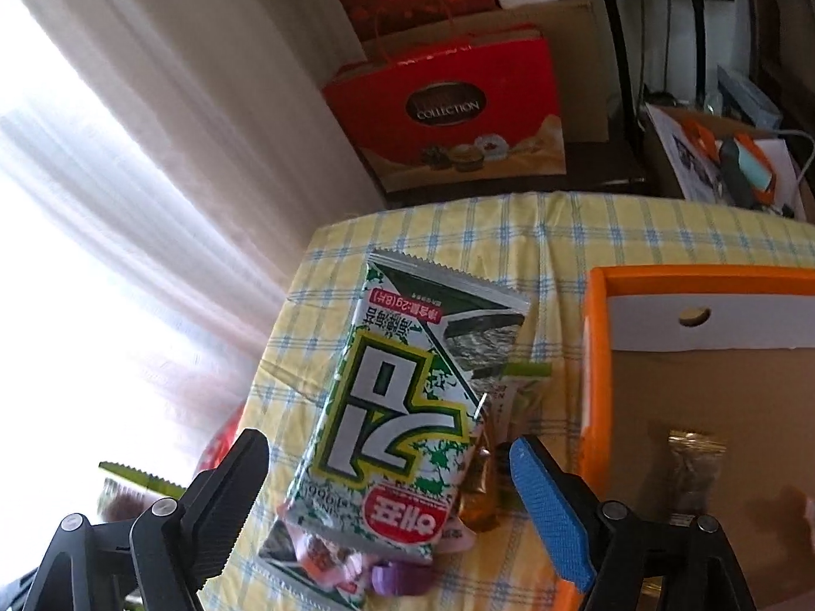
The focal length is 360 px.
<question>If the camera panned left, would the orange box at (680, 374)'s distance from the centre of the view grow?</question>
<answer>Yes.</answer>
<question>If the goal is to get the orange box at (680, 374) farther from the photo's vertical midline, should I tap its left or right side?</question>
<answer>Left.</answer>
